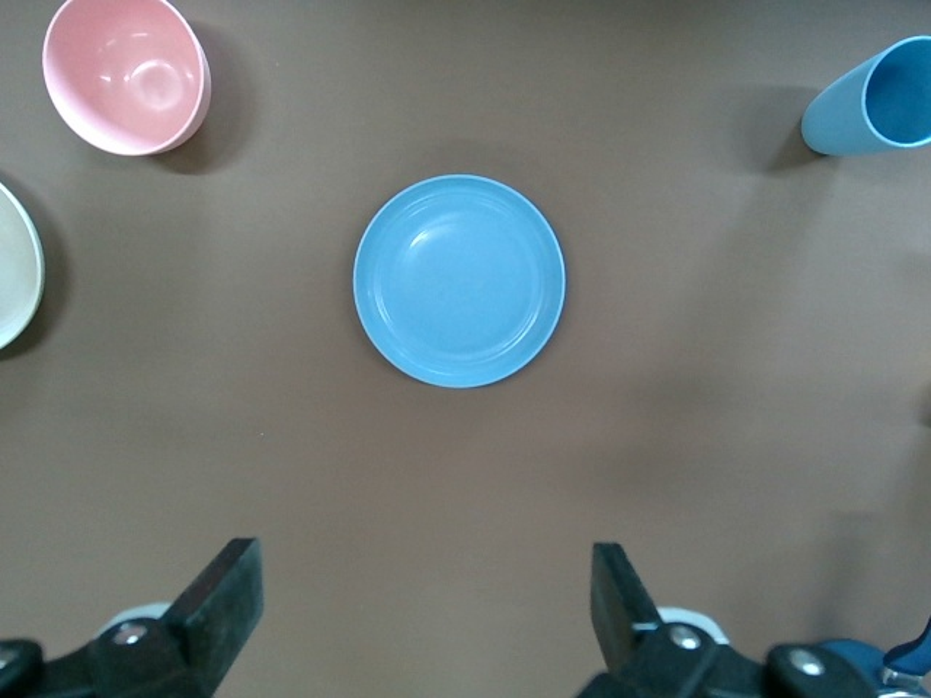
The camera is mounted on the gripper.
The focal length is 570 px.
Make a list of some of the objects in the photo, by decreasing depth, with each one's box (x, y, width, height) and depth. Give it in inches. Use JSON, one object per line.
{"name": "blue plate", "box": [353, 174, 213, 214], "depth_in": 21.5}
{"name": "pink bowl", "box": [42, 0, 169, 156], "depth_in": 20.4}
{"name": "blue cup", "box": [802, 36, 129, 120], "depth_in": 19.2}

